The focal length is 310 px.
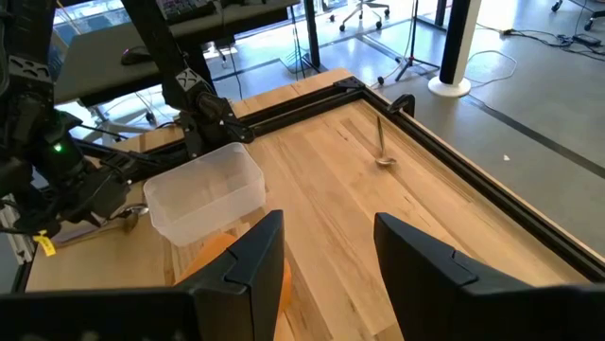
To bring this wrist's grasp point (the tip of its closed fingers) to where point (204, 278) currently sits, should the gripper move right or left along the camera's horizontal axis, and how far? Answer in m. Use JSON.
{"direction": "left", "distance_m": 0.031}

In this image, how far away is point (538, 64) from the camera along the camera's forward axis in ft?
7.80

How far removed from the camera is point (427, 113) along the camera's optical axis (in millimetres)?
2103

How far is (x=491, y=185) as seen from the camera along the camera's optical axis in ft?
1.63

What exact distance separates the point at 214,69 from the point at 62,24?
1.19 m

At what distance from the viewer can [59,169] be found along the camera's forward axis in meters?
0.42

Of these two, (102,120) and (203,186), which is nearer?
(203,186)

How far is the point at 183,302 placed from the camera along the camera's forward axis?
0.111 feet

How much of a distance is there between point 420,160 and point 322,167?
18.3 cm

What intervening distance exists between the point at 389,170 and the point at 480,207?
0.16 meters

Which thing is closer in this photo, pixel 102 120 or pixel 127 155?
pixel 127 155

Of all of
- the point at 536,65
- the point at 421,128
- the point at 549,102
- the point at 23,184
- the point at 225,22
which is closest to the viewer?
the point at 23,184

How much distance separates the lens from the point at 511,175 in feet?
5.33

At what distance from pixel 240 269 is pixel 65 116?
49.4cm

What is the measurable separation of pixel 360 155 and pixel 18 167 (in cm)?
51.8

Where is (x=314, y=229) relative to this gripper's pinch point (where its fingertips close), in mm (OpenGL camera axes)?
(-1, -77, -382)

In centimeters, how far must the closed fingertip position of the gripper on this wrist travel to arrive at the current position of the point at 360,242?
37.4

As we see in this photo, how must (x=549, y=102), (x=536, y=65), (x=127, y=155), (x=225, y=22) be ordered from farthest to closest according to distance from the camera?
1. (x=536, y=65)
2. (x=549, y=102)
3. (x=225, y=22)
4. (x=127, y=155)

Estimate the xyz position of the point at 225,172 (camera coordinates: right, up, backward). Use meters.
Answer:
(-0.163, -0.005, -0.602)

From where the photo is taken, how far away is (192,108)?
0.58 m

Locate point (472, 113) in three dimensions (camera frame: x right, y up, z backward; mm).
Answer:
(1100, 382, -2046)

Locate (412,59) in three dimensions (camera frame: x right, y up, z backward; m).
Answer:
(0.875, 0.929, -2.560)

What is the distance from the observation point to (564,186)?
1543mm

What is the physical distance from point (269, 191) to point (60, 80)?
0.82m

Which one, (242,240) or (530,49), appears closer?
(242,240)

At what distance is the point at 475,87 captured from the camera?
226.2 centimetres

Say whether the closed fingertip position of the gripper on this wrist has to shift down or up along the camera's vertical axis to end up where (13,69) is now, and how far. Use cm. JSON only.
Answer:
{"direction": "up", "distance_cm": 13.3}
